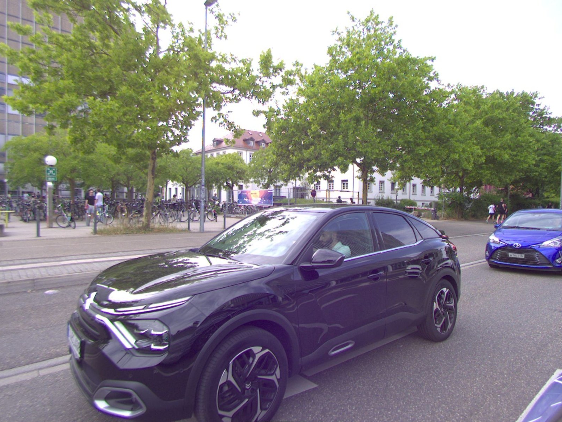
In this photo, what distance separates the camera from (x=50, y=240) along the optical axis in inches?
386

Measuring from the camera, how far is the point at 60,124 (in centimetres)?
1095

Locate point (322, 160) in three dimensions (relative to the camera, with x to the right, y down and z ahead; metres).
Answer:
(2.18, -2.50, 18.00)

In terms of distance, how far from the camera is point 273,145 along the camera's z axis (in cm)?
2058

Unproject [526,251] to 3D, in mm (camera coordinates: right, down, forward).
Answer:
(5582, 894, 7850)

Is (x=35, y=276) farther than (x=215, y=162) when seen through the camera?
No

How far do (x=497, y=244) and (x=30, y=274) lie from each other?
9888 millimetres

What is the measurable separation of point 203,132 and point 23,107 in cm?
562

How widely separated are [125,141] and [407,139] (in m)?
13.2

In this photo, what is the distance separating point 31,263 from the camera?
6.82 metres

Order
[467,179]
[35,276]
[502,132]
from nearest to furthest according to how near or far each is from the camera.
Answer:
[35,276]
[502,132]
[467,179]

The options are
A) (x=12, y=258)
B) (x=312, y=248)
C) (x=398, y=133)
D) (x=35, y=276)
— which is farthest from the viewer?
(x=398, y=133)

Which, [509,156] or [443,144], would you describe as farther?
[509,156]

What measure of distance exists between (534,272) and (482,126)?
22121 mm

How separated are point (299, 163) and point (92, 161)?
13.4 m

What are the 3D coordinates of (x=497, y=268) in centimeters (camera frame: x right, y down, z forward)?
(530, 136, 847)

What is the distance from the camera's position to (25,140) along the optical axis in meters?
20.4

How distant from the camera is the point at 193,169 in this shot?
3313 centimetres

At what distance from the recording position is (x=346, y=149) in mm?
17552

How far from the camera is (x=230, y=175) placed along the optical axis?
35.0 metres

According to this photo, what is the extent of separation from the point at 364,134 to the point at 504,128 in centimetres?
2238

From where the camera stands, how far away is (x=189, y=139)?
15.0 metres

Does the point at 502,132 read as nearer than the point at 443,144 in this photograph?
No
